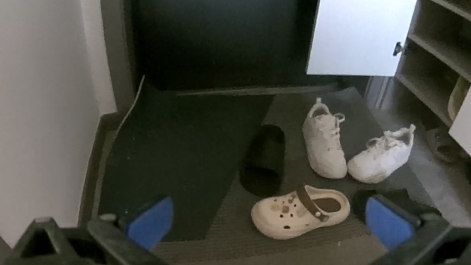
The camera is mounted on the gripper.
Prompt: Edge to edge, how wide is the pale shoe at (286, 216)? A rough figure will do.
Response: 104 millimeters

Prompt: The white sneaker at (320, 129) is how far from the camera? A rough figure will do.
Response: 921 millimeters

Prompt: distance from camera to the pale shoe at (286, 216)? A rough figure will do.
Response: 678 millimeters

